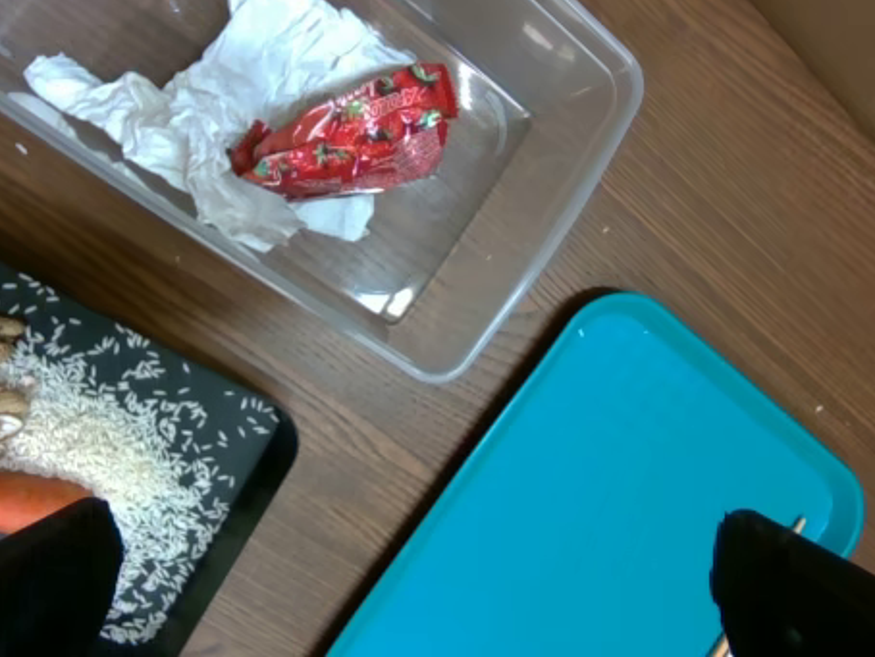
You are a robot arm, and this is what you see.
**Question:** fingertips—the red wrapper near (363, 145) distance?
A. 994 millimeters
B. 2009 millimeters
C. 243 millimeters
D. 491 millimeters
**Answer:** C

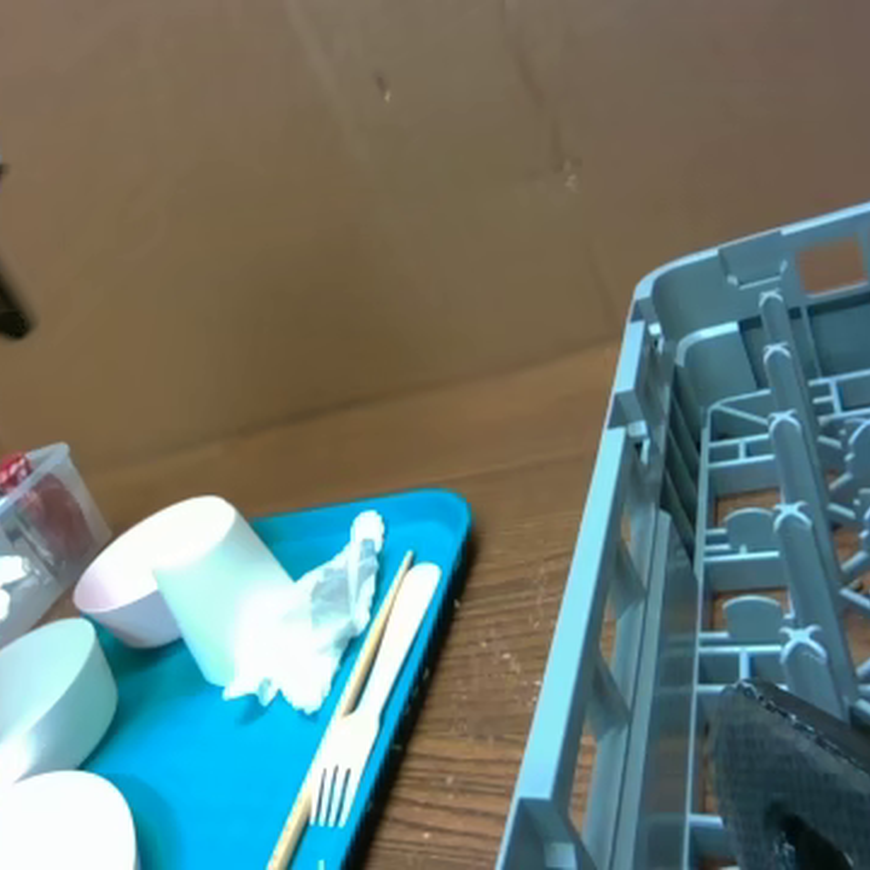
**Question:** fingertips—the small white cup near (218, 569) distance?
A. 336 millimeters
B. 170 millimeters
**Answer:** A

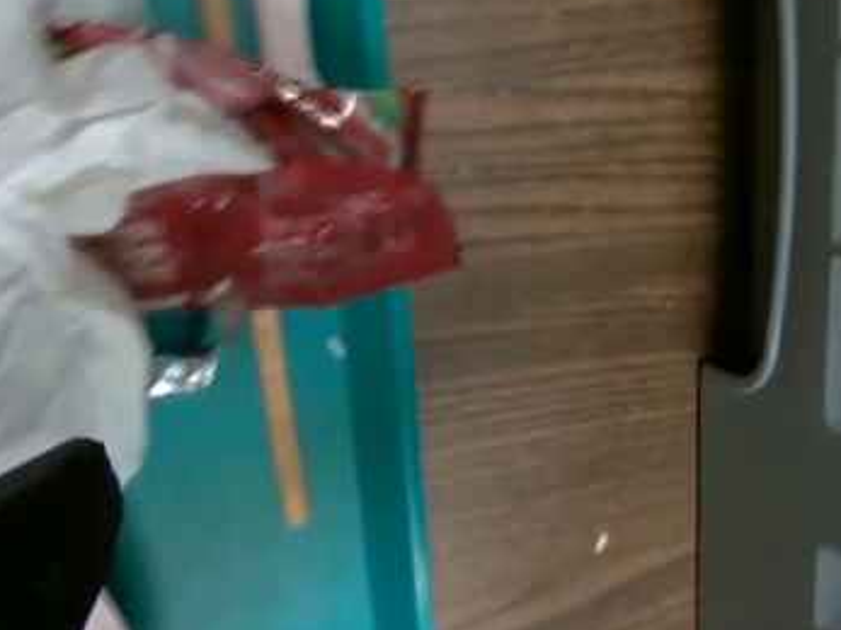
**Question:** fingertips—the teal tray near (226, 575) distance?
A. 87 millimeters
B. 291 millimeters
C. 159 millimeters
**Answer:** C

